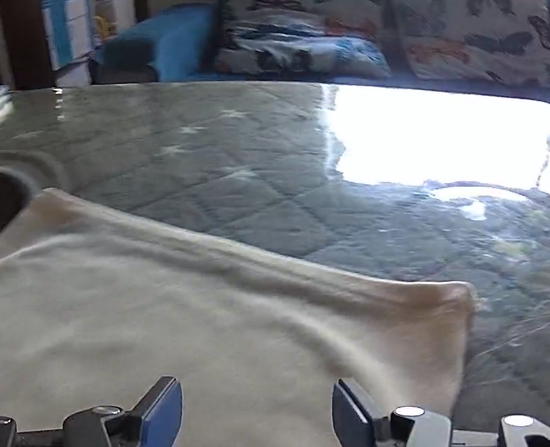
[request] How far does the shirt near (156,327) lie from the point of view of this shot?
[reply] 23.1 cm
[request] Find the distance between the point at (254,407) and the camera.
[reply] 19.2 cm
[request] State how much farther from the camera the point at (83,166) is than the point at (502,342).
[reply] 17.1 cm
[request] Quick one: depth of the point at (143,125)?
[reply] 45.6 cm
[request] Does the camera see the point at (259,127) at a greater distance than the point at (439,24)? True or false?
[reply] False
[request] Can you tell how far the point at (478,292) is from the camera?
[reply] 24.8 cm
